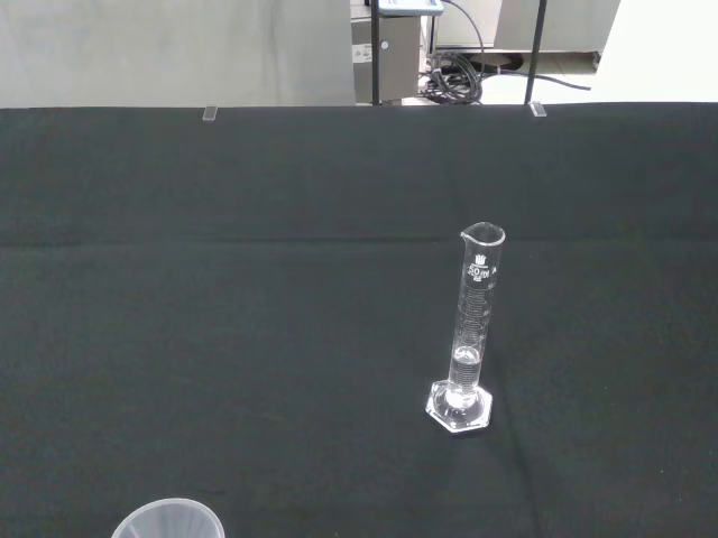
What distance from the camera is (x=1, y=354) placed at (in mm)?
668

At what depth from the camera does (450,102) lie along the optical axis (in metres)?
2.586

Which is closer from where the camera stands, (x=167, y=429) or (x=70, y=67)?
(x=167, y=429)

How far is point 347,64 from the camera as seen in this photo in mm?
2228

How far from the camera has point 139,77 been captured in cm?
214.1

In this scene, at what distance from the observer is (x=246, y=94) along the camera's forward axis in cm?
223.1

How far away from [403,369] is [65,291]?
37.1 cm

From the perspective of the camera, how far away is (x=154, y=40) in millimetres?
2069

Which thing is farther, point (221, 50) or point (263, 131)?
point (221, 50)

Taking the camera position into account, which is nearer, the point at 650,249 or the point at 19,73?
the point at 650,249

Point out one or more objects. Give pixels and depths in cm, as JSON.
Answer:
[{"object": "cylinder", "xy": [469, 333], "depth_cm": 55.0}]

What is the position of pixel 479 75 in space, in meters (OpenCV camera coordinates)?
(0.457, -0.759, 2.679)

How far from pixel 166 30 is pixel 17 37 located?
418 millimetres

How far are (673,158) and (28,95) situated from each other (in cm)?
189.4

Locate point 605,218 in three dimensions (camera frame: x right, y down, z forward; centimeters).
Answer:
(30.0, -6.4, 85.0)

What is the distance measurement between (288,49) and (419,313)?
5.394 ft

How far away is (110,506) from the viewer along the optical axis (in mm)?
547

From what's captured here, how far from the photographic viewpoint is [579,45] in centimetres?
287.2
